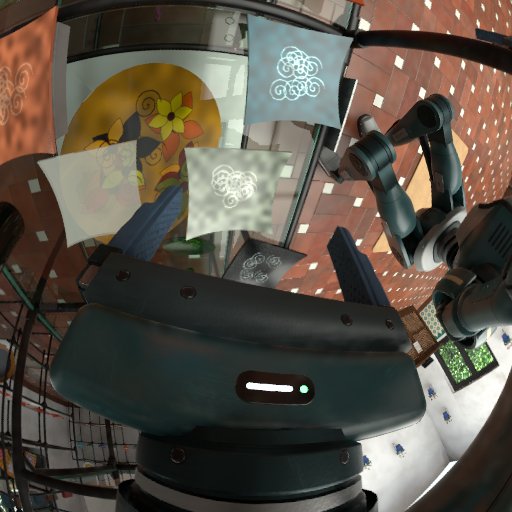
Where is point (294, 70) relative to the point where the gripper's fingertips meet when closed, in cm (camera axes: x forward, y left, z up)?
(-0.6, -3.1, 13.7)

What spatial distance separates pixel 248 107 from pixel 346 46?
11.7cm

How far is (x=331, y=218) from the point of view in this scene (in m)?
1.174

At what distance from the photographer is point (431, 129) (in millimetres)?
430

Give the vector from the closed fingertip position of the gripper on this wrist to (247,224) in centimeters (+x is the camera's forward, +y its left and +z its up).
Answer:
(9.9, 1.2, 0.9)

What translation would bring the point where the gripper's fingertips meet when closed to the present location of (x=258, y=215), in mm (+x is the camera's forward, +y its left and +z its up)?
(95, 0, 19)

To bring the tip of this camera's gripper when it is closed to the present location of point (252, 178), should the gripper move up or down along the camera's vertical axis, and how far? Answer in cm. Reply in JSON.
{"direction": "up", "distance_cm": 5.2}

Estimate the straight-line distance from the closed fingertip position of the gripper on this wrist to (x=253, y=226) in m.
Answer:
0.102

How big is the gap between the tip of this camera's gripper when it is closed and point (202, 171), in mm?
84

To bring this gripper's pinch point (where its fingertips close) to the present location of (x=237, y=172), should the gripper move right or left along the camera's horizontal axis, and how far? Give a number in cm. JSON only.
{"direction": "left", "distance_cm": 2.1}

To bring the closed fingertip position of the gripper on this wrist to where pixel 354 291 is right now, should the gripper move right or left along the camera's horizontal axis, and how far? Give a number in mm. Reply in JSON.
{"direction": "right", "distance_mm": 52}

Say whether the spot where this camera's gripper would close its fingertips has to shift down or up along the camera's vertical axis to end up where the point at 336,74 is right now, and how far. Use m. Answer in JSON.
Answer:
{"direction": "up", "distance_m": 0.146}

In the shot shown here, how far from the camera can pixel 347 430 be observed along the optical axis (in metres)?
0.038

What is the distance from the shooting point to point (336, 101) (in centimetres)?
16.9

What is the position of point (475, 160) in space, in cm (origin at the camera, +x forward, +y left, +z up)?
(119.7, -208.2, 90.6)

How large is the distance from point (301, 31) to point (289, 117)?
3.43 inches

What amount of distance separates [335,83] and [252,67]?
83 mm

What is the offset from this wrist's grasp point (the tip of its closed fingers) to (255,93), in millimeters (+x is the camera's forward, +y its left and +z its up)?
(1, 3, 110)

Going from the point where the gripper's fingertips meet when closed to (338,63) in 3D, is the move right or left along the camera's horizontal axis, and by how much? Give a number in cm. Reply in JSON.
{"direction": "right", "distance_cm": 7.5}

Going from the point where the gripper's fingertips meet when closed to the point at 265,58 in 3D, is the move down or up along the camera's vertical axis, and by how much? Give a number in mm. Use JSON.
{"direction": "up", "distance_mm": 137}
